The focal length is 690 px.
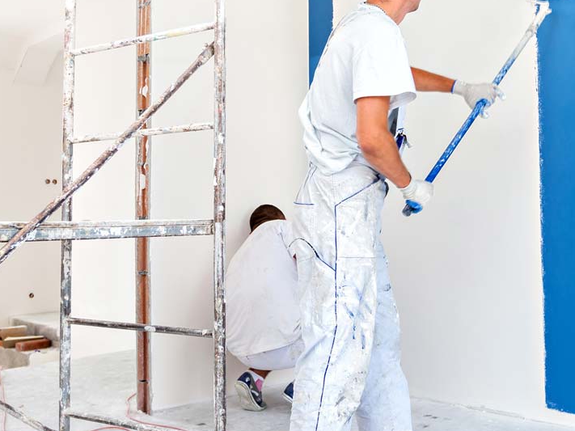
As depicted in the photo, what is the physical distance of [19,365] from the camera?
4.76 metres

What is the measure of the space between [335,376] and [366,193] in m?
0.47

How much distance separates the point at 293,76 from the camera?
3.38 metres

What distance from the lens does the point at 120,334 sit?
452 cm

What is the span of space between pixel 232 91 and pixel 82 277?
2.18 m

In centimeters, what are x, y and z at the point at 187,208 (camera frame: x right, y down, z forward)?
(-42, -3, 301)

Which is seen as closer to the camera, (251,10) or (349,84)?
(349,84)

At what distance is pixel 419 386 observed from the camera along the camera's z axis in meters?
2.92

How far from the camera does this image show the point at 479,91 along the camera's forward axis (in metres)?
2.17

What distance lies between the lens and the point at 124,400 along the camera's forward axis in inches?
122

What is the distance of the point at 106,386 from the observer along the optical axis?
133 inches

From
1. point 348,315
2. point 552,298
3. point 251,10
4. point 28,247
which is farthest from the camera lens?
point 28,247

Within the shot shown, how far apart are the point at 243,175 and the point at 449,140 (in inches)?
37.9

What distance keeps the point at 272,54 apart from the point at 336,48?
1549 millimetres

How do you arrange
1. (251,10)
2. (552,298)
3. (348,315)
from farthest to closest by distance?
(251,10), (552,298), (348,315)

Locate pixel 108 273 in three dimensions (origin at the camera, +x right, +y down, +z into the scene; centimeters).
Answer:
(-111, 37, 456)

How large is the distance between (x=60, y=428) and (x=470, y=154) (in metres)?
1.74

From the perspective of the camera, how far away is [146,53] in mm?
2905

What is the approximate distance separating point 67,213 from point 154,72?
3.31 feet

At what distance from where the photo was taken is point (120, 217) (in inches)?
170

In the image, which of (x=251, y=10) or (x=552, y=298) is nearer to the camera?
(x=552, y=298)

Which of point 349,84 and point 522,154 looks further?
point 522,154

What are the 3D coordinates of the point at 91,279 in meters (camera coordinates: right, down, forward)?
(-1.24, 0.41, 4.67)
